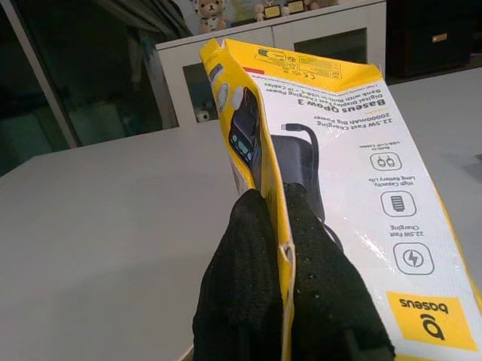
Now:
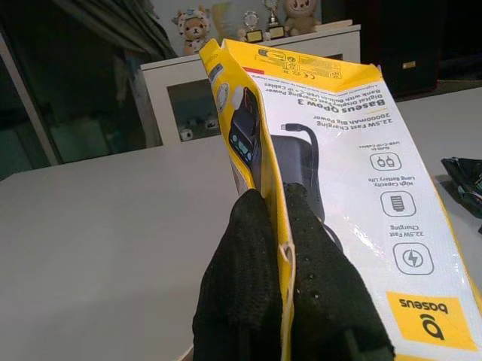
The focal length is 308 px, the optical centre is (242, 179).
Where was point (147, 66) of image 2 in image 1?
[162, 46]
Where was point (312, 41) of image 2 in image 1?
[332, 15]
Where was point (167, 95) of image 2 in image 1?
[183, 75]
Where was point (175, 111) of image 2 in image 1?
[191, 92]
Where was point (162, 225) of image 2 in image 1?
[179, 209]
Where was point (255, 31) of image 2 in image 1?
[273, 6]
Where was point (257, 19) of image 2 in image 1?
out of view
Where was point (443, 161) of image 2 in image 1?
out of view
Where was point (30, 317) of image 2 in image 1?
[48, 303]
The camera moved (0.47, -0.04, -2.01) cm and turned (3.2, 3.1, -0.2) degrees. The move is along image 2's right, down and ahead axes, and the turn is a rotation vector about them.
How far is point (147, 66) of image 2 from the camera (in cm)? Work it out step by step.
Match in image 1: (162, 46)
Lens distortion: small
With the camera's turn undone = (162, 46) rotated by (-3.2, -3.1, 0.2) degrees = (146, 64)
Shift in y = 64 - 66 = -2 px, too small to triangulate
Depth by eye ≈ 97.0 cm
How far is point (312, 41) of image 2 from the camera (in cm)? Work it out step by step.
Match in image 1: (332, 15)
Lens distortion: small
With the camera's turn undone = (332, 15) rotated by (-3.2, -3.1, 0.2) degrees = (313, 39)
Shift in y = 39 - 41 = -2 px, too small to triangulate
Depth by eye ≈ 100.9 cm
